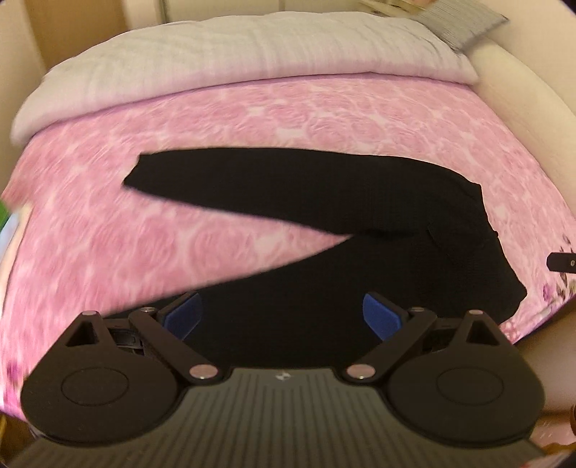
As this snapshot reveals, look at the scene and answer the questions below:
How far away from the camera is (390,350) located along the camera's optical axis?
0.228 feet

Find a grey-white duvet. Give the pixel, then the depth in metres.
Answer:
[234, 61], 0.730 metres

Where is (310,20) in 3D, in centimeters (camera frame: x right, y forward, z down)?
(10.6, 86.2, -84.9)

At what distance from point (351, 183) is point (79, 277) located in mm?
603

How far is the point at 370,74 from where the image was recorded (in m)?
0.869

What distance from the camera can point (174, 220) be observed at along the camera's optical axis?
0.511 meters

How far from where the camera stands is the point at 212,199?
1.756 feet

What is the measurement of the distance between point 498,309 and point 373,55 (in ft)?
2.909

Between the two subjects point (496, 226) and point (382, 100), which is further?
point (382, 100)

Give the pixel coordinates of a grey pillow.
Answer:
(460,25)

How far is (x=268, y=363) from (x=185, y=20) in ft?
7.166

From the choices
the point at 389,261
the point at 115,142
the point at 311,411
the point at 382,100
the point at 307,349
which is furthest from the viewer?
the point at 382,100

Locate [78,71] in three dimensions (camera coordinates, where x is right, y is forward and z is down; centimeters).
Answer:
(-77.1, 65.9, -58.9)

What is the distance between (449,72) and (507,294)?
3.108 ft

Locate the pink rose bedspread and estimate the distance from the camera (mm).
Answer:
(107,230), 491 mm

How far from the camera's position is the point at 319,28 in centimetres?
81.6

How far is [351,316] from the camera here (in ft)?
1.334

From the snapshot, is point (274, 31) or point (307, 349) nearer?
point (307, 349)

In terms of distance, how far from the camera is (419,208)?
52.9 cm

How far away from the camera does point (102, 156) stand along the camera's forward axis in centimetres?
61.0
